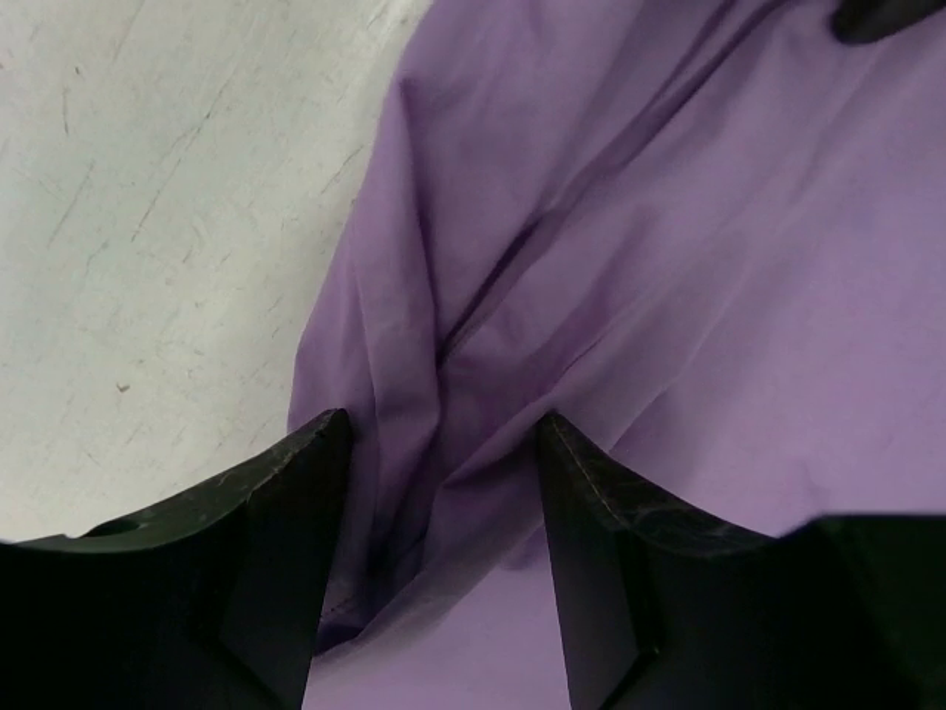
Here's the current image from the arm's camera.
Does the ray from the fingers go within 3.3 cm of the cloth at pixel x=652, y=221? Yes or no? no
